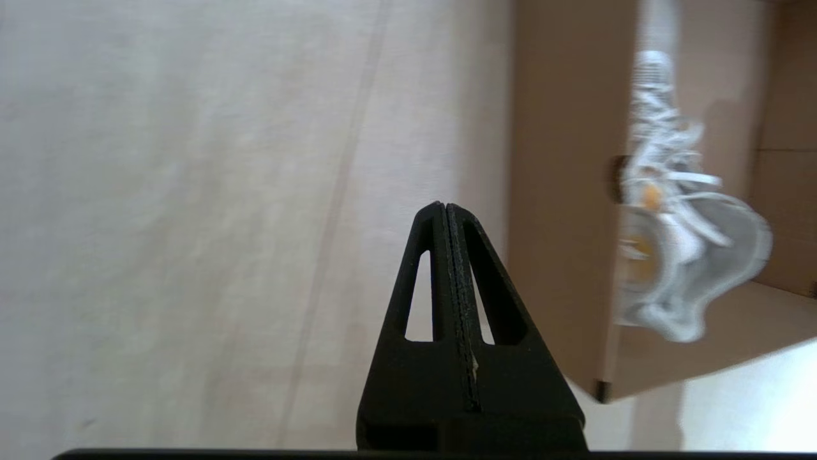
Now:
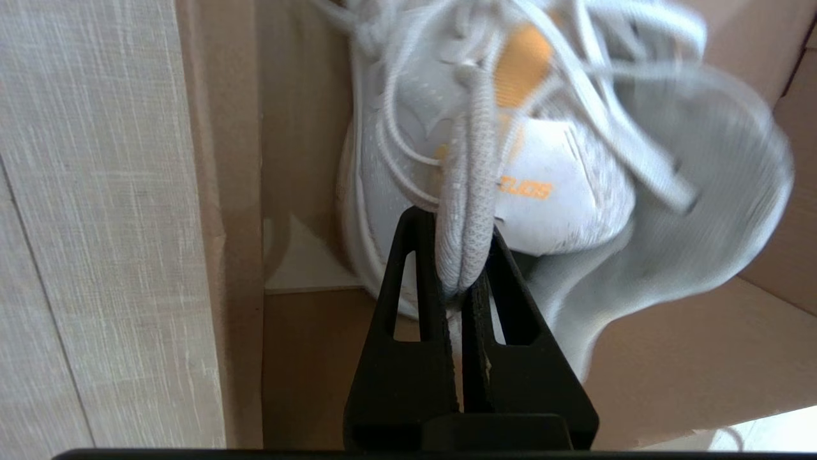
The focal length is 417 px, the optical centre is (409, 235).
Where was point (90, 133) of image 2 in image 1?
[406, 195]
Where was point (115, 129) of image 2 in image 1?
[418, 194]
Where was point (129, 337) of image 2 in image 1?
[366, 322]
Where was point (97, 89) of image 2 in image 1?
[421, 174]
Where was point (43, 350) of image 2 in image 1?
[325, 318]
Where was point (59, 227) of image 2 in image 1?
[367, 242]
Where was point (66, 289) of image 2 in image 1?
[352, 280]
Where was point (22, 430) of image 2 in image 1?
[290, 373]
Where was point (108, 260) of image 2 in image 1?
[378, 268]
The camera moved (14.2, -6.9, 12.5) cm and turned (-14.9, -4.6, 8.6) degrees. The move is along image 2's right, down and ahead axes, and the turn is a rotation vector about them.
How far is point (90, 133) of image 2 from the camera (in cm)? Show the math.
Match in image 1: (406, 195)
Lens distortion: small
Without the rotation = (406, 195) rotated by (14.9, 4.6, -8.6) degrees = (426, 79)
Parallax in x = 426 − 90 = 336 px
Pixels from centre = 426 − 409 = 17 px
Depth = (focal length × move right − pixels from centre × move ahead) ÷ parallax = (417 × 14.2 − 17 × 12.5) ÷ 336 = (5921.4 − 212.5) ÷ 336 = 5708.9 ÷ 336 = 17.0 cm
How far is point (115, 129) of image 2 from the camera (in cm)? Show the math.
Match in image 1: (418, 194)
Lens distortion: small
Without the rotation = (418, 194) rotated by (14.9, 4.6, -8.6) degrees = (438, 75)
Parallax in x = 438 − 115 = 323 px
Pixels from centre = 438 − 409 = 29 px
Depth = (focal length × move right − pixels from centre × move ahead) ÷ parallax = (417 × 14.2 − 29 × 12.5) ÷ 323 = (5921.4 − 362.5) ÷ 323 = 5558.9 ÷ 323 = 17.2 cm
